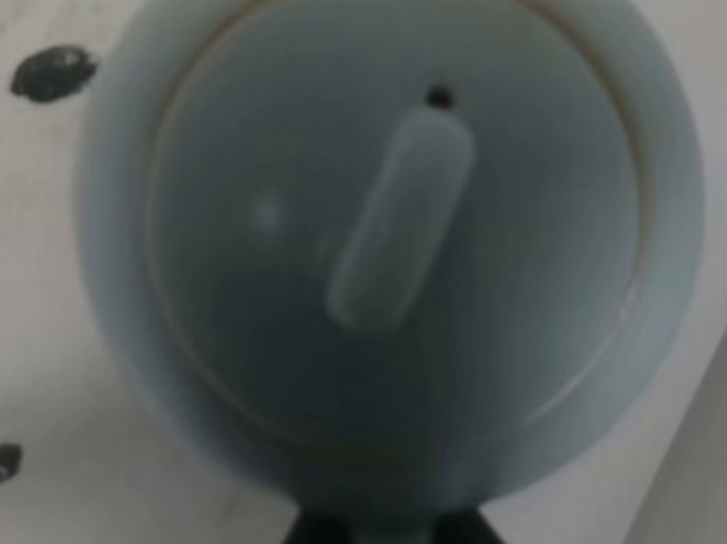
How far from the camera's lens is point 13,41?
0.487ft

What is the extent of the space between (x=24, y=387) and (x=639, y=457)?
0.236 meters

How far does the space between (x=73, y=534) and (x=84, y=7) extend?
122 mm

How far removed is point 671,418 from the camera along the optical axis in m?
0.328

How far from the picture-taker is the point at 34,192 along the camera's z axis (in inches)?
6.36

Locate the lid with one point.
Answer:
(247, 320)

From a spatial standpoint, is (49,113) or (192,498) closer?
(49,113)

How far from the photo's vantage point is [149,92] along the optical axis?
0.540 ft

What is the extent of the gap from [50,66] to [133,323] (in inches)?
2.13

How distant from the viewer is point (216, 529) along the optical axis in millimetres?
227

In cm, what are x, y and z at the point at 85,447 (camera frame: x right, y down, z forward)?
(-6.4, 4.0, 19.2)

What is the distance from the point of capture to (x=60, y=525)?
19.7 cm

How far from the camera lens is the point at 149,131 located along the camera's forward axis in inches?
6.56

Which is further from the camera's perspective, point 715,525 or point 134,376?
point 715,525

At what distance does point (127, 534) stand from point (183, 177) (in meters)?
0.098

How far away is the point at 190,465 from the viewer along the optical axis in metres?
0.212

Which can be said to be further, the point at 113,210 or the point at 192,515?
the point at 192,515

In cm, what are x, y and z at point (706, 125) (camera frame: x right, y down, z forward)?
(10.9, -4.6, 27.5)
